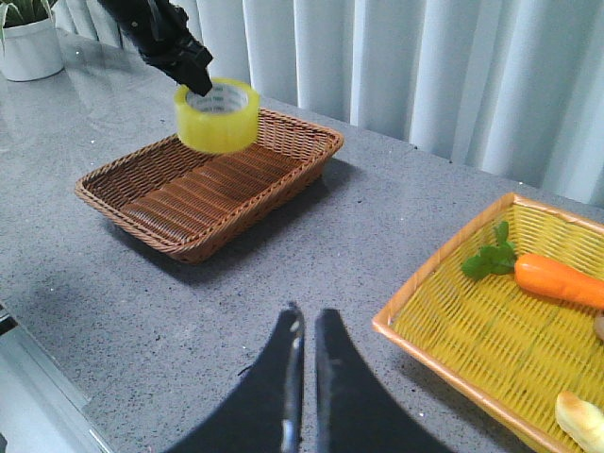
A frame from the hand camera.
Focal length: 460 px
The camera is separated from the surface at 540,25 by 60.6 centimeters.
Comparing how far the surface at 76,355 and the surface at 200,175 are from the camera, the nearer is the surface at 76,355.
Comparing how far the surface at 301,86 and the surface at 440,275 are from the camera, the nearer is the surface at 440,275.
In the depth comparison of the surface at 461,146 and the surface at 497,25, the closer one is the surface at 497,25.
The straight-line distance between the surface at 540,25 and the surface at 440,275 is 37.0 centimeters.
